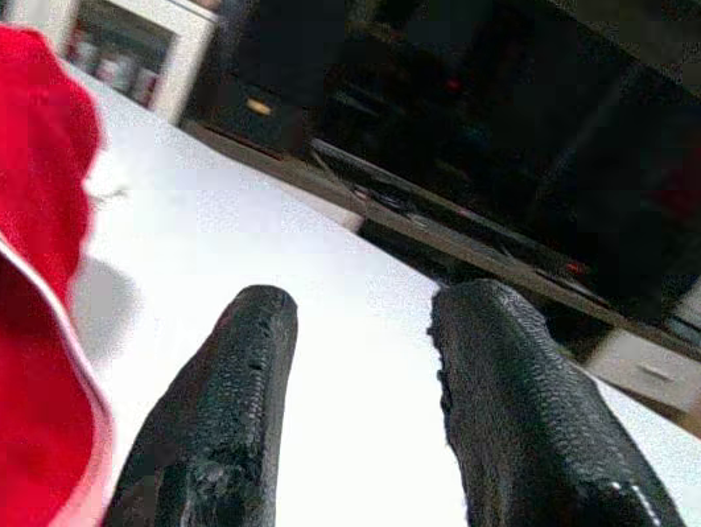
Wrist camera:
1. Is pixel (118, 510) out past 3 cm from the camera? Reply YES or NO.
YES
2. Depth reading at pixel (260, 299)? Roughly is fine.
about 9 cm
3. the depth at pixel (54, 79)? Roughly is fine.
about 24 cm
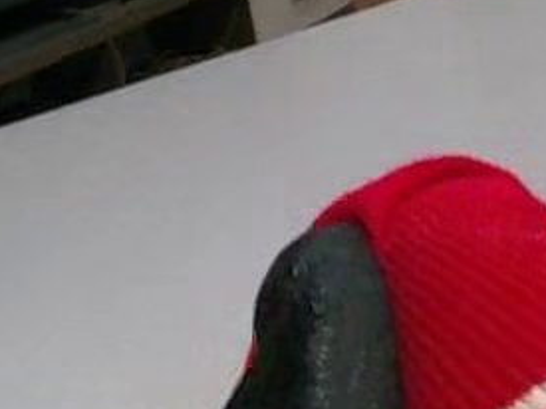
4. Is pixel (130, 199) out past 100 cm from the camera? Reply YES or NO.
NO
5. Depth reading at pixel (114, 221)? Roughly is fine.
about 44 cm
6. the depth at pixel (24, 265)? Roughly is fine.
about 41 cm
